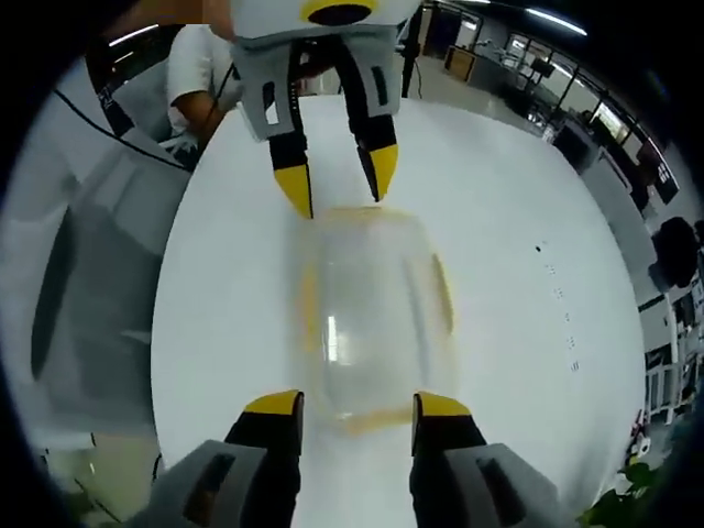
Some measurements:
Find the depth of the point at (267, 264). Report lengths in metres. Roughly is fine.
0.26 metres
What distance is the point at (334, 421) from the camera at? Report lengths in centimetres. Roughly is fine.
20 centimetres
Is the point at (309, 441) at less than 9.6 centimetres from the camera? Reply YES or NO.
NO
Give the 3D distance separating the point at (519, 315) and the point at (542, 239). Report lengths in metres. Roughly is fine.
0.18 metres
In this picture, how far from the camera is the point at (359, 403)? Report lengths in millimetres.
205 millimetres
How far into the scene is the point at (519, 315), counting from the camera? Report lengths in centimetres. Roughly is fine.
25 centimetres
